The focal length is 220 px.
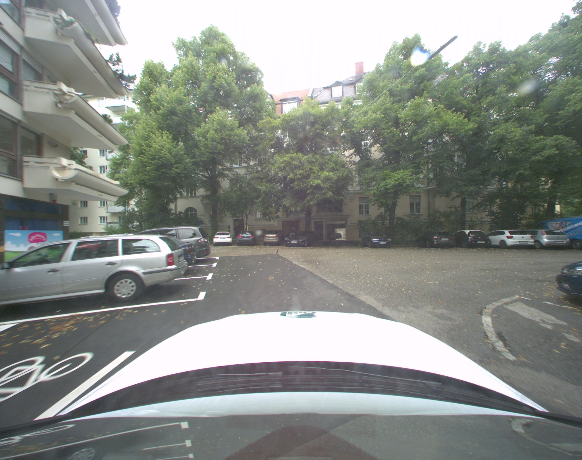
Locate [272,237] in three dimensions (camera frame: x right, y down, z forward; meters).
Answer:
(-2.15, 0.83, 20.51)

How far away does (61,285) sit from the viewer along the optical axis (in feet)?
14.6

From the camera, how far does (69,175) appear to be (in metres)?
8.36

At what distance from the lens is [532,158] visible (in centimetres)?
1473

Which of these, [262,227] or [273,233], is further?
[262,227]

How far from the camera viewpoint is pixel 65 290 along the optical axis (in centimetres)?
447

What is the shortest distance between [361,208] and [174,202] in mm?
25922

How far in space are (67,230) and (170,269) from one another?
922 centimetres

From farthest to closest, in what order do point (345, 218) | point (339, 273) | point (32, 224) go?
1. point (345, 218)
2. point (32, 224)
3. point (339, 273)

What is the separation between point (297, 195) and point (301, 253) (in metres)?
6.60

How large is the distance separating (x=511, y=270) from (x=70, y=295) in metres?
12.6

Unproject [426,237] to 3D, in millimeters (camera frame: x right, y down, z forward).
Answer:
(10954, 746, 18074)

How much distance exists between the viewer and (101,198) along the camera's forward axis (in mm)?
10530

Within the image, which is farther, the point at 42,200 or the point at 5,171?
the point at 42,200

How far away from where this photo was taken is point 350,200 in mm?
28577

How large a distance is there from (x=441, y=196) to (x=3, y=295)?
32.1 meters

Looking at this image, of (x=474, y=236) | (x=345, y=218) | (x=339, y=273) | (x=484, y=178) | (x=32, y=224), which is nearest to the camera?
(x=339, y=273)

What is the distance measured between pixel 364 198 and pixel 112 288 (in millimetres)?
27501

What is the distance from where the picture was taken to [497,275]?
273 inches

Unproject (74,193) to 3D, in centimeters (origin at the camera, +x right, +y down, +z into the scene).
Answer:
(-914, -145, 901)

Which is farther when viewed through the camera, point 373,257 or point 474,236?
point 474,236

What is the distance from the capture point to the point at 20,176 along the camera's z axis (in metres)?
7.97

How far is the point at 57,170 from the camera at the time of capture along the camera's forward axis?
8219 millimetres
